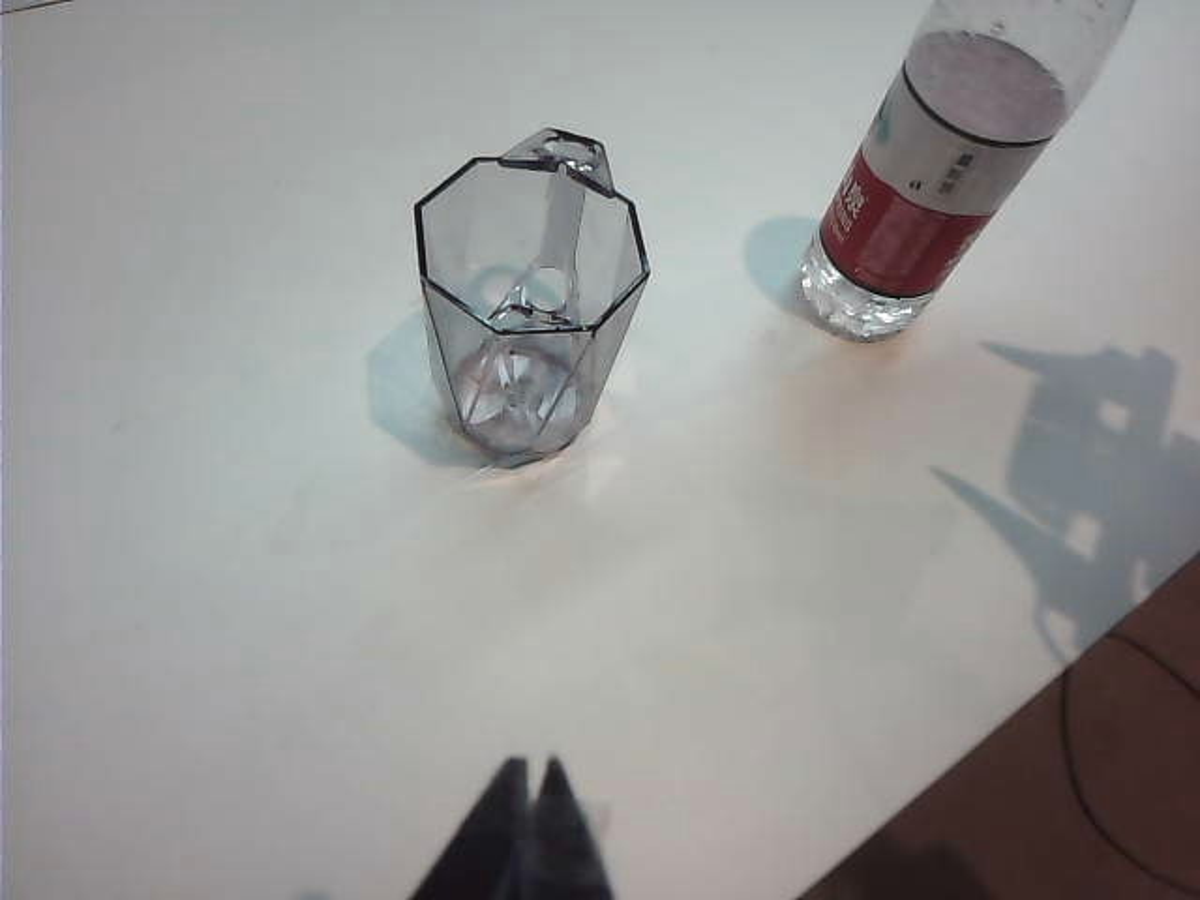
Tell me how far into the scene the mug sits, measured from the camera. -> About 0.377 metres
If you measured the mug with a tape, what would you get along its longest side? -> About 0.116 metres
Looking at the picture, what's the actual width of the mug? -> About 0.076 metres
